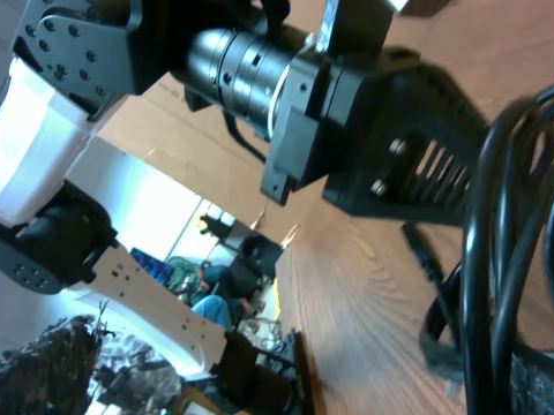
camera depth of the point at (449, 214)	16.0cm.
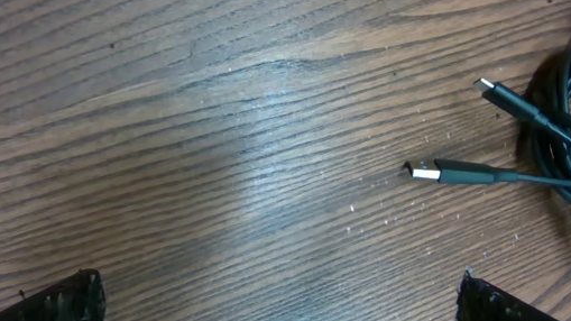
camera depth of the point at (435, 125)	18.9cm.
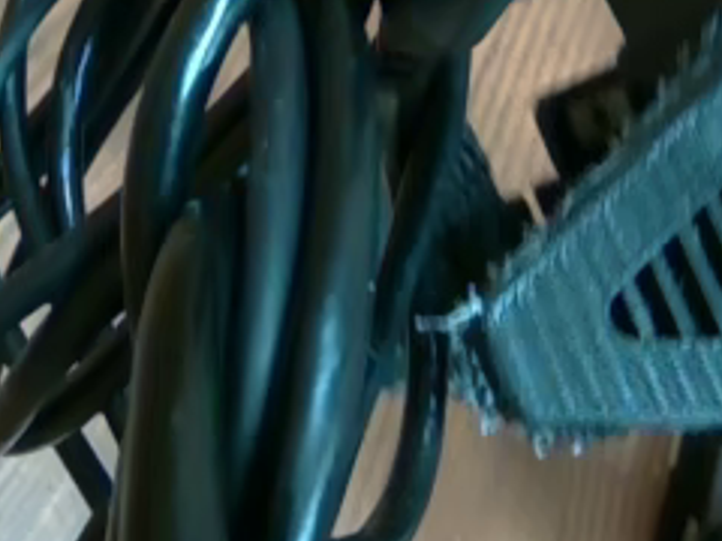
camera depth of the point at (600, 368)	12.2cm.
